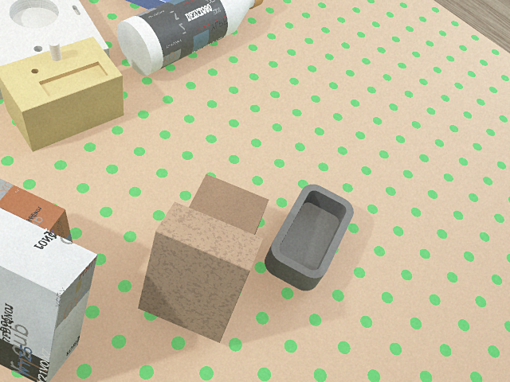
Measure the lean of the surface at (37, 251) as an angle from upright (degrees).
67 deg
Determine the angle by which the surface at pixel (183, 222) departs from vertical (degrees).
73 deg
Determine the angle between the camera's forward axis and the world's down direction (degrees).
34 deg
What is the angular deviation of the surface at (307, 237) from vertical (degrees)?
90 deg
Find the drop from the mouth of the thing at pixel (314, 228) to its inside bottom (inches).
1 inch
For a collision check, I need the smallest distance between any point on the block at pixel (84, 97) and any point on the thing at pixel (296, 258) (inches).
8 inches
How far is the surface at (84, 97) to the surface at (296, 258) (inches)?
10 inches
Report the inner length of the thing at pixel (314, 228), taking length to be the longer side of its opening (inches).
3 inches
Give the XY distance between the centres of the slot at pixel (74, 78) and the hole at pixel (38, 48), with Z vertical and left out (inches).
3 inches
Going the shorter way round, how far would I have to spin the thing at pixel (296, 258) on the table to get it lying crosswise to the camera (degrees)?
63 deg
